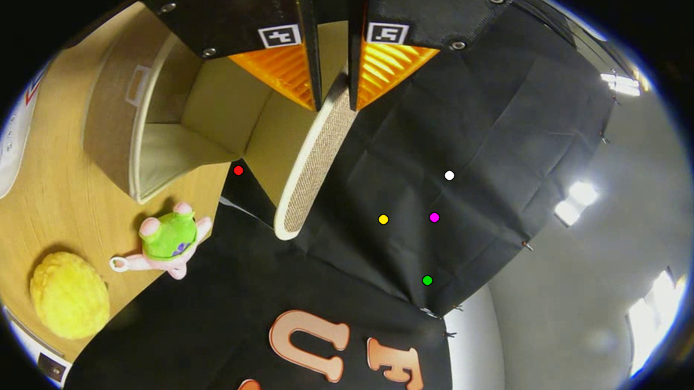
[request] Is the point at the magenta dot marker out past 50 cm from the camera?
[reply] Yes.
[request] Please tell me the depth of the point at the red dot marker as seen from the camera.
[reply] Approx. 102.7 cm.
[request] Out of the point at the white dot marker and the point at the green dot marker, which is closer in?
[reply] The point at the white dot marker.
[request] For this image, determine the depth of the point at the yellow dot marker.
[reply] Approx. 103.5 cm.
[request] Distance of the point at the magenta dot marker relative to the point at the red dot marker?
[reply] Approx. 91.0 cm.
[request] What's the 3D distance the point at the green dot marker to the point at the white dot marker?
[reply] Approx. 70.3 cm.
